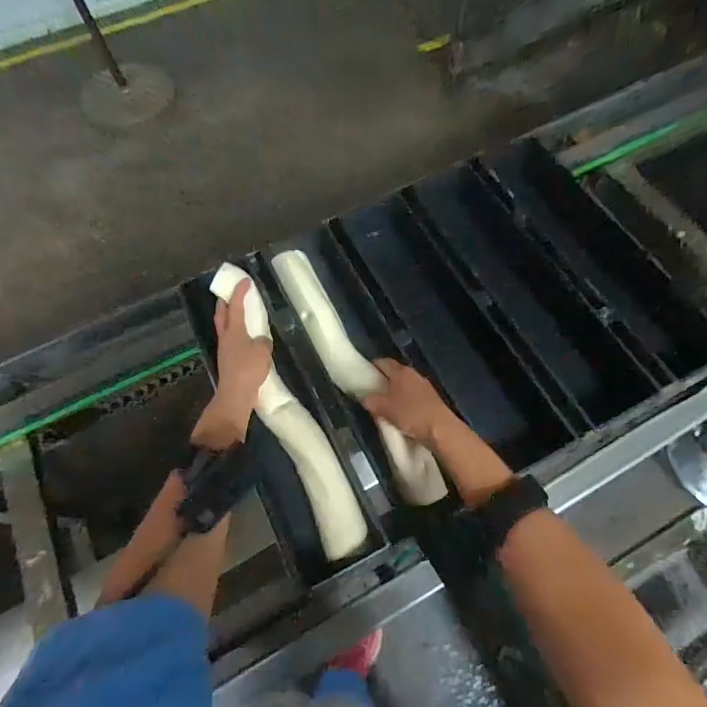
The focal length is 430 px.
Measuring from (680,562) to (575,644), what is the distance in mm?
479

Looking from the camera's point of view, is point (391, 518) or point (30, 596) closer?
point (391, 518)

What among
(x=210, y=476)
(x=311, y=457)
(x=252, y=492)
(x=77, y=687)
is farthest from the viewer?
(x=311, y=457)

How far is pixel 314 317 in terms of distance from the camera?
0.522 meters

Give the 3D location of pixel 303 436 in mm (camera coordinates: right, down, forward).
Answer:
(-54, 89, 463)

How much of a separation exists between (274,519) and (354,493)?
0.272 ft

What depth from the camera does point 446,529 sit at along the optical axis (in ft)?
1.309

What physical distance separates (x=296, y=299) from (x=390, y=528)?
0.283 metres

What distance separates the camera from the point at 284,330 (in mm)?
519

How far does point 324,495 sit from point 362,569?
0.078m

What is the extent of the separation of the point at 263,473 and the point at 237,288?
0.734 ft

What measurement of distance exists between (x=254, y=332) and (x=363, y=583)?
0.292 meters

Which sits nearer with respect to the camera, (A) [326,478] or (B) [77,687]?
(B) [77,687]

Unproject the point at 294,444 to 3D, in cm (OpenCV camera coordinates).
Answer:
(-6.2, 9.6, 45.7)

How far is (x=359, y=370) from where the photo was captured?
49.1 cm

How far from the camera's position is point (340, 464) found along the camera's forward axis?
453mm

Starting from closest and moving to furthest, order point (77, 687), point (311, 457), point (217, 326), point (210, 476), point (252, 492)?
point (77, 687) → point (210, 476) → point (252, 492) → point (311, 457) → point (217, 326)

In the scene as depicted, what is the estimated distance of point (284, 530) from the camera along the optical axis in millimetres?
419

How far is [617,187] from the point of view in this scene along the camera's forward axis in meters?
0.742

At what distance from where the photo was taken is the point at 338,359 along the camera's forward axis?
1.636 ft

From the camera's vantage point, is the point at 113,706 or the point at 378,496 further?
the point at 378,496

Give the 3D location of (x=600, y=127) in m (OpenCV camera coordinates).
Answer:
(0.432, -0.395, 0.755)

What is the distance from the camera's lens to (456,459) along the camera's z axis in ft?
1.152
